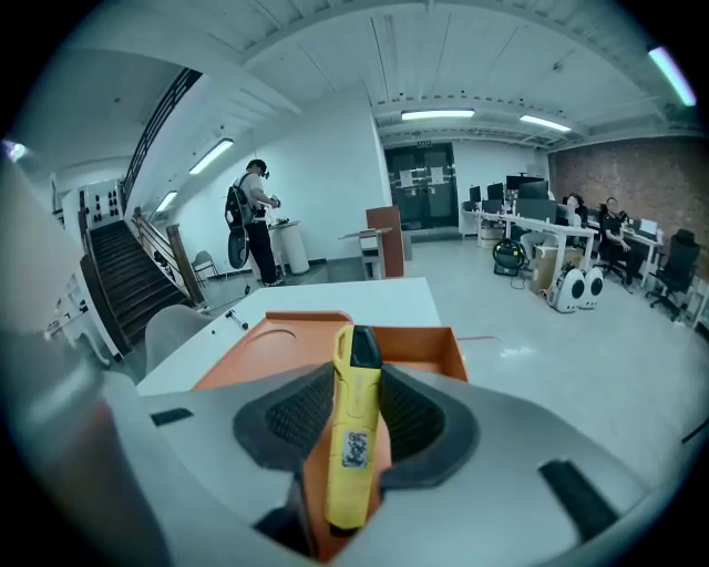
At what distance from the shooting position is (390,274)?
243.9 cm

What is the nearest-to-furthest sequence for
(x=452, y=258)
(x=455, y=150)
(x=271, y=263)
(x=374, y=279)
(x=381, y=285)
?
1. (x=381, y=285)
2. (x=271, y=263)
3. (x=374, y=279)
4. (x=452, y=258)
5. (x=455, y=150)

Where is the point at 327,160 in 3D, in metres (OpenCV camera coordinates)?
(-0.462, -1.863, 2.155)

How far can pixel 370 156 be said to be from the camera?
81.10 inches

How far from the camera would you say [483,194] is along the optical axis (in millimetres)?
3585

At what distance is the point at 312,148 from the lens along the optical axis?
2103 mm

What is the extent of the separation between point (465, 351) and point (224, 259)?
4.721 m

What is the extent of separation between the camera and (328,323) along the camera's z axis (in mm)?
204

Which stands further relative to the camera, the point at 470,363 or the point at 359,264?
the point at 359,264

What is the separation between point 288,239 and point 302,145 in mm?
1529

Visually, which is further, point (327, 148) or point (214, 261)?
point (214, 261)

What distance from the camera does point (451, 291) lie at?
184.0cm

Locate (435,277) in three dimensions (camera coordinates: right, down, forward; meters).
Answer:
(1.100, -0.093, 2.243)

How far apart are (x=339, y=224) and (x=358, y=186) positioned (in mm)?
643

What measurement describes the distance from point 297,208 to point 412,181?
129.83 inches

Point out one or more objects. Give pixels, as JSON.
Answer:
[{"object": "knife", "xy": [352, 433]}]

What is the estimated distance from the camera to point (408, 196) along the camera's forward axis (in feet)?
13.904

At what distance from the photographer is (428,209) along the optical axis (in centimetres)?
430.8
